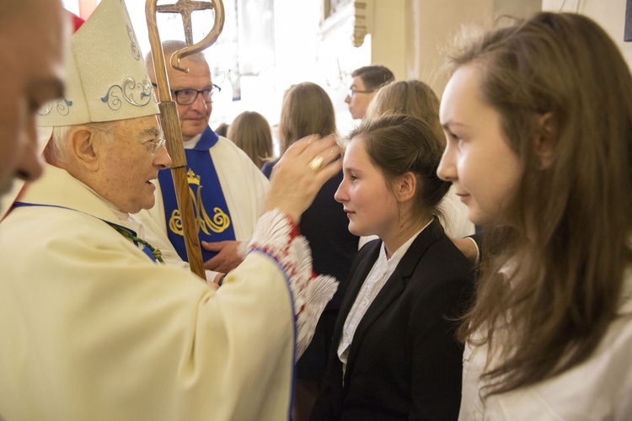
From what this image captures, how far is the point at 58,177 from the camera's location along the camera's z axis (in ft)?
5.05

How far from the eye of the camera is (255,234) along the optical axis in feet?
5.01

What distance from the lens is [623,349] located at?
3.23ft

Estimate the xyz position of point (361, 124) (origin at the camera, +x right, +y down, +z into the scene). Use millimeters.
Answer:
(178, -340, 2199)

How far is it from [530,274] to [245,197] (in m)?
1.96

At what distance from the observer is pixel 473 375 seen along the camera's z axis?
1.35 meters

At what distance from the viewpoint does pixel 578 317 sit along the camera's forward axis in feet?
3.45

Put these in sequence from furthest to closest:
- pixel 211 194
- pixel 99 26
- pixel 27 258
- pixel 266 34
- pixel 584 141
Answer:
pixel 266 34 → pixel 211 194 → pixel 99 26 → pixel 27 258 → pixel 584 141

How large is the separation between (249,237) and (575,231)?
1.91 meters

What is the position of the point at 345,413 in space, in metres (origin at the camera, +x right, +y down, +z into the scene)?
(0.09, 0.64, 1.77)

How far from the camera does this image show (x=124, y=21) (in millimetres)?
1823

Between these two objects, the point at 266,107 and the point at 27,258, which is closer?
the point at 27,258

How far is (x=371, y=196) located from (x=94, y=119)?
0.95 m

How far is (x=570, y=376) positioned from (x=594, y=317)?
0.12 metres

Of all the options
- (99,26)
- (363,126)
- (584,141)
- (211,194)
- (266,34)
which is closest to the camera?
(584,141)

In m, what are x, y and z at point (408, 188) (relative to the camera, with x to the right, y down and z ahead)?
(0.33, -0.08, 2.01)

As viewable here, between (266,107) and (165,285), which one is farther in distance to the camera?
(266,107)

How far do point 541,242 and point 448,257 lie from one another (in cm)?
65

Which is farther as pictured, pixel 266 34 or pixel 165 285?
pixel 266 34

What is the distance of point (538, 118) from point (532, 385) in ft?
1.74

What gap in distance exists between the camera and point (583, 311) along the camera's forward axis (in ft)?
3.49

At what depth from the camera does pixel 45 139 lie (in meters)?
1.62

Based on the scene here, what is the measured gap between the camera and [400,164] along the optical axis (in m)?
2.01
